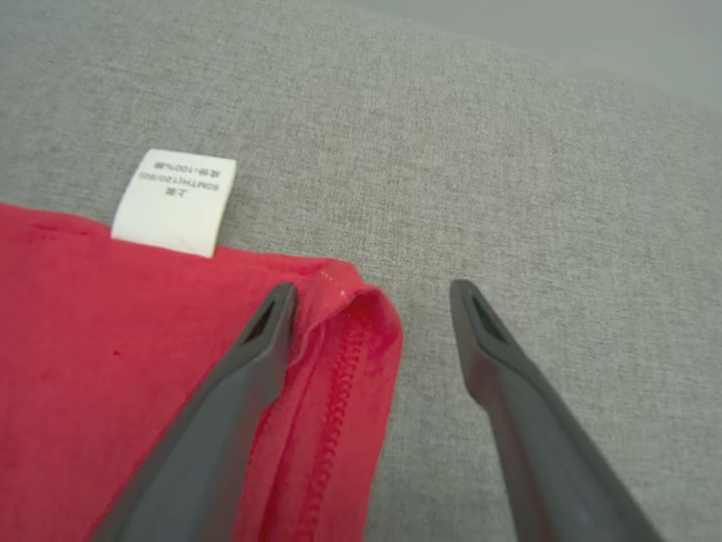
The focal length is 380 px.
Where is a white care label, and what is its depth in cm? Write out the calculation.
Pixel: (175, 199)
Endpoints: (126, 190), (224, 209)
Size in the image = sqrt((224 - 126)**2 + (209 - 190)**2) = 100 px
Real size ~ 2.8 cm
Distance = focal length * real size / size in the image = 380 * 2.8 / 100 = 10.6 cm
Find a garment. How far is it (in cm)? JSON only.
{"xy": [51, 330], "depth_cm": 9.4}
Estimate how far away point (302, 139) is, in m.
0.14
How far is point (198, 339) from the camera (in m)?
0.10
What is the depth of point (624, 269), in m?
0.14
